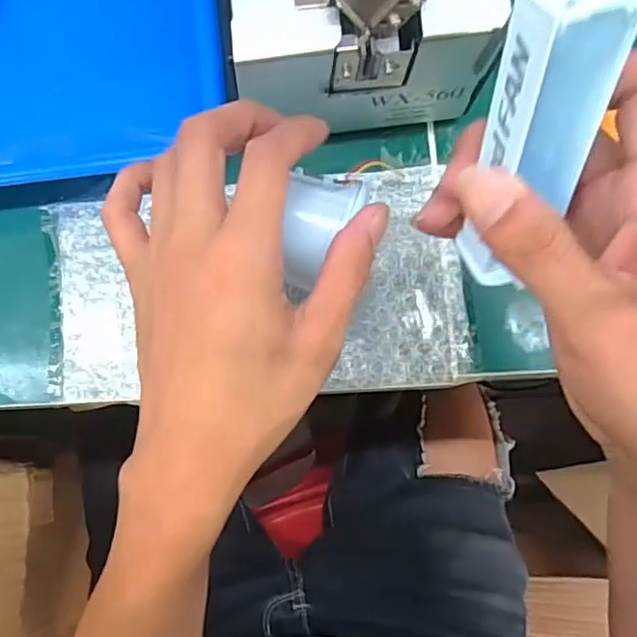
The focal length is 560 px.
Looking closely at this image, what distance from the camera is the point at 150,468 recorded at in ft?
0.721

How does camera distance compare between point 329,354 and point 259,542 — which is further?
point 259,542

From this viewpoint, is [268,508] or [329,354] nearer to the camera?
[329,354]

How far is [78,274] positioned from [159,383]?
0.420ft

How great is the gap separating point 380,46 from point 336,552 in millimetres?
409

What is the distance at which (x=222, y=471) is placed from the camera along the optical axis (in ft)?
0.694

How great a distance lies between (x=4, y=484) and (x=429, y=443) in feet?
1.189

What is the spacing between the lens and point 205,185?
21.9 cm

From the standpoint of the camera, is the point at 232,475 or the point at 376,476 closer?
the point at 232,475

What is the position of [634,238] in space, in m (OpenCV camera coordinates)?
(0.097, -0.024, 0.200)

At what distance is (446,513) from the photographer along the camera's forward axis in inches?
19.26

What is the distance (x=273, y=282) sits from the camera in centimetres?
21.1

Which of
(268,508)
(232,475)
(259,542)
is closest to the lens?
(232,475)

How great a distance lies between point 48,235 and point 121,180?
105 millimetres

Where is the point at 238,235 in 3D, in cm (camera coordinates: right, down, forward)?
(-3.1, -2.9, 20.6)

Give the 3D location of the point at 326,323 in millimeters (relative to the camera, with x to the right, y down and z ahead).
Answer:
(1, 3, 225)

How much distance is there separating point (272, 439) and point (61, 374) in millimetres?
153

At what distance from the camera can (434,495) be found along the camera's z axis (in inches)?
19.63

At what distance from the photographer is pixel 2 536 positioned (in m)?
0.304

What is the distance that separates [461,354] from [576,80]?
155 millimetres

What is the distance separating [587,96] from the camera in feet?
0.636

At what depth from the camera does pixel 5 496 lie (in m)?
0.312

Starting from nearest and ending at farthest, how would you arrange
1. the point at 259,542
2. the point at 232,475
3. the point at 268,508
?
the point at 232,475, the point at 259,542, the point at 268,508
